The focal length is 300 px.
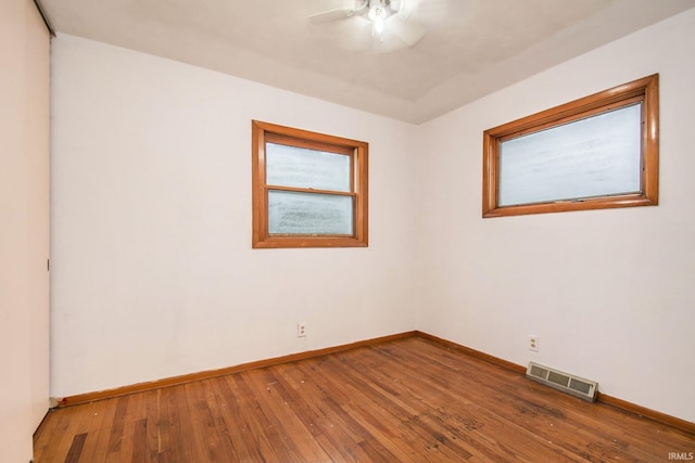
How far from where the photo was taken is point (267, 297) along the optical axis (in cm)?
279

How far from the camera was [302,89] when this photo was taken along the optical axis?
2.90m

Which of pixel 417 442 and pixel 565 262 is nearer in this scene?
pixel 417 442

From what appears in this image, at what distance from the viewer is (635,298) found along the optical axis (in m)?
2.04

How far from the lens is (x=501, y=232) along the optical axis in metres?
2.87

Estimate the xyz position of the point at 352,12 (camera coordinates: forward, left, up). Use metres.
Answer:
(1.83, -0.03, 1.34)

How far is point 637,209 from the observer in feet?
6.68

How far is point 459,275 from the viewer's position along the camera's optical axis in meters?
3.25

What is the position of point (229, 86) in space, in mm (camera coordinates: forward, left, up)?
(2643, 1036, 1280)

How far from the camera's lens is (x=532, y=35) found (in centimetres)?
208

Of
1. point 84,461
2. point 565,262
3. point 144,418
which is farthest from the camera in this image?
point 565,262

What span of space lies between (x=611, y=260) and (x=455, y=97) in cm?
197

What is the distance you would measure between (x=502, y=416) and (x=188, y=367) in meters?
2.35

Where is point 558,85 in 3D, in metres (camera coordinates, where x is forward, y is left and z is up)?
(2.45, -1.72, 1.20)

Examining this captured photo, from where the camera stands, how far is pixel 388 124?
3.60m

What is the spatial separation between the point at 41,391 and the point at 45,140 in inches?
62.1

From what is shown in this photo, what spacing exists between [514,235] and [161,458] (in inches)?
118

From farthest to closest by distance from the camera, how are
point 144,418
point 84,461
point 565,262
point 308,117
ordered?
point 308,117, point 565,262, point 144,418, point 84,461

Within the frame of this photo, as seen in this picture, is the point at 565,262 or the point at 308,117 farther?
the point at 308,117

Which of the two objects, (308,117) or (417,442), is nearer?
(417,442)

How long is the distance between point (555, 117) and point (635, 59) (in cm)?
56

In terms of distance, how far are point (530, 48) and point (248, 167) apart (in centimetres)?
243

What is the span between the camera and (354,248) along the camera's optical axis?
331 cm
